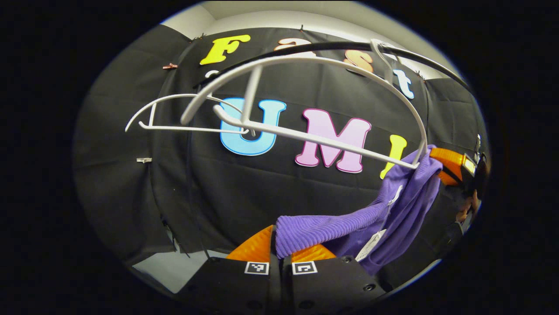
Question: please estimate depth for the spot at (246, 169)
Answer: 62.3 cm

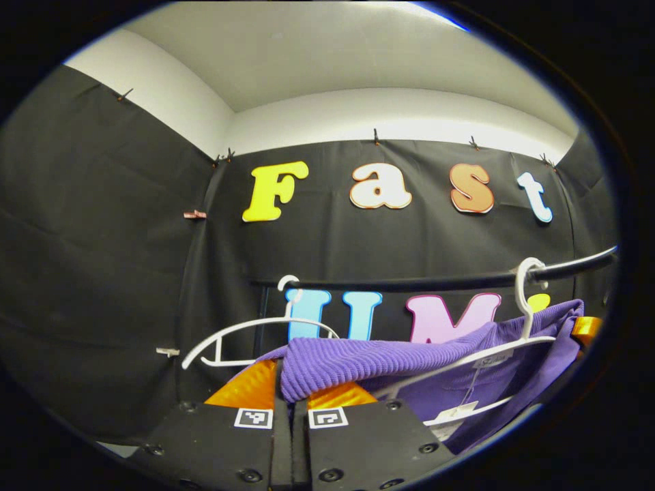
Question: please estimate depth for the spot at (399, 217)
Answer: 73.1 cm

